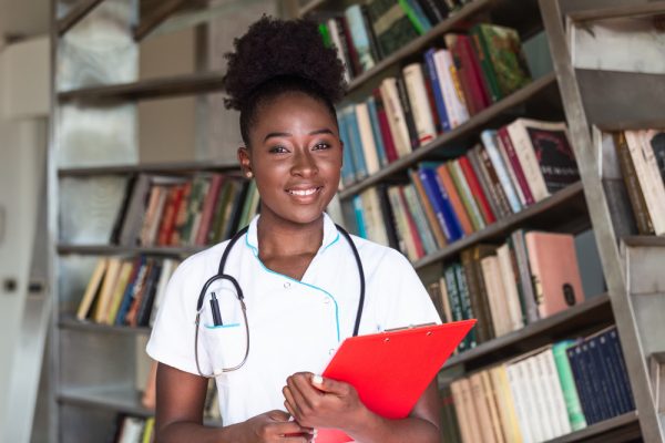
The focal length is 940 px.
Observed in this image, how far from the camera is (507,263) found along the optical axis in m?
2.39

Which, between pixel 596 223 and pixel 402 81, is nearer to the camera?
pixel 596 223

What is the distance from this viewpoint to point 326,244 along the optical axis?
1.48 meters

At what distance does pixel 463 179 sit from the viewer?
253 cm

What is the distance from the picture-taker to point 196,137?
195 inches

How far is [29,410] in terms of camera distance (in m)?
3.61

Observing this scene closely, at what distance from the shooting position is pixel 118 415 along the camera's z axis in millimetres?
3574

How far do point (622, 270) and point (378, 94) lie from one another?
1.01m

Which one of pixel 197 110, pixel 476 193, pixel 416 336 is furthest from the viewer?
pixel 197 110

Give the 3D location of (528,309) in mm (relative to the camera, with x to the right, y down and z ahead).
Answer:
(483, 218, 2334)

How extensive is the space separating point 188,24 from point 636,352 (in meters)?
3.20

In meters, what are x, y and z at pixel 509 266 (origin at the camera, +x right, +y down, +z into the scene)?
(0.45, 0.11, 2.39)

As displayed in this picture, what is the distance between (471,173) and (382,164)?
355mm

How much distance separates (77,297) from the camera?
370 cm

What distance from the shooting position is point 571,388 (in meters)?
2.20

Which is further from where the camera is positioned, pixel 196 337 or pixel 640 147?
pixel 640 147

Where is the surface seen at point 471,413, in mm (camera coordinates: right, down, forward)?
(355, 491, 2414)

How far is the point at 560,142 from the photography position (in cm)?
238

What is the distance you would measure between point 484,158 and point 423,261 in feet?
1.10

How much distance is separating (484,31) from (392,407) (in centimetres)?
140

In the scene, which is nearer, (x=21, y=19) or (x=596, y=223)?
(x=596, y=223)

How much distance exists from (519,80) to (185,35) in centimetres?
318

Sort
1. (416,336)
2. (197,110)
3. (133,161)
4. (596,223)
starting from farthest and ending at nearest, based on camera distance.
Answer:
(197,110) → (133,161) → (596,223) → (416,336)
